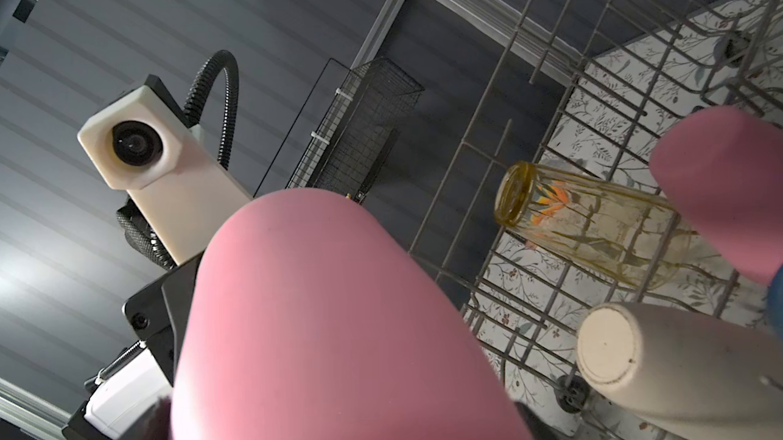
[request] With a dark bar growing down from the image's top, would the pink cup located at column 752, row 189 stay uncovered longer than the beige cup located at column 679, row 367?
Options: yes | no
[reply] no
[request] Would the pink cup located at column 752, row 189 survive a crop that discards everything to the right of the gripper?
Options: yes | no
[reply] no
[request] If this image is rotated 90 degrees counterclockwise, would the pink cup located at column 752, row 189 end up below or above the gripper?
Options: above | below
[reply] above
